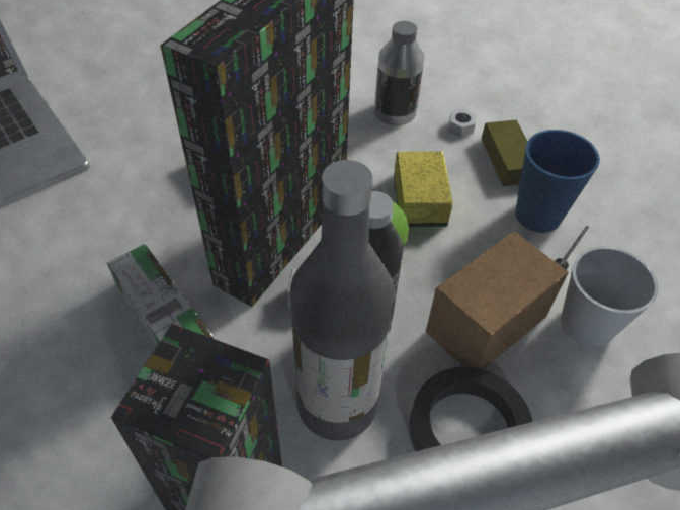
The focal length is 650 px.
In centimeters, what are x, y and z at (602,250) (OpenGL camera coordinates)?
(25.5, 0.5, -64.5)

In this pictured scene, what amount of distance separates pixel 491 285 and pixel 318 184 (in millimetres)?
212

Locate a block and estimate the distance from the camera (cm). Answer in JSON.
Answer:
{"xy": [505, 149], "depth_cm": 80.6}

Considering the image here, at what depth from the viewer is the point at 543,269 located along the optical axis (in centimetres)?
62.7

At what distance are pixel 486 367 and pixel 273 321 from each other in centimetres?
21.8

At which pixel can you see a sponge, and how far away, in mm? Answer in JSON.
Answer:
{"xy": [423, 188], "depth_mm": 745}

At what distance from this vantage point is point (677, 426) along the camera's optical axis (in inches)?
13.76

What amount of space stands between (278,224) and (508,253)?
0.743 feet

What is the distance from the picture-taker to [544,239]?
2.475 feet

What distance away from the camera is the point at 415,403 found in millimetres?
599

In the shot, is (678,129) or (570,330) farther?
(678,129)

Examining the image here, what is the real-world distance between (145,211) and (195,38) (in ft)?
1.108

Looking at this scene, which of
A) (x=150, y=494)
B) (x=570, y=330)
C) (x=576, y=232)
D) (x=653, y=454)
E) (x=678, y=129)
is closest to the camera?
(x=653, y=454)

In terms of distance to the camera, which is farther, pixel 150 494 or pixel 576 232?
pixel 576 232

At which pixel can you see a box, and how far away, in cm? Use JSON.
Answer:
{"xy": [265, 111], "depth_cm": 53.5}

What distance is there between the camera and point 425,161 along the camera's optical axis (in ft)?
2.534

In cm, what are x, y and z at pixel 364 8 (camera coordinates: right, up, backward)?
(3.9, 39.4, -104.3)

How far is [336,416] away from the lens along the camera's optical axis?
0.558m

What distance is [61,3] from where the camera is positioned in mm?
1038

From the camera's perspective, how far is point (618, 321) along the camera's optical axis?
614mm
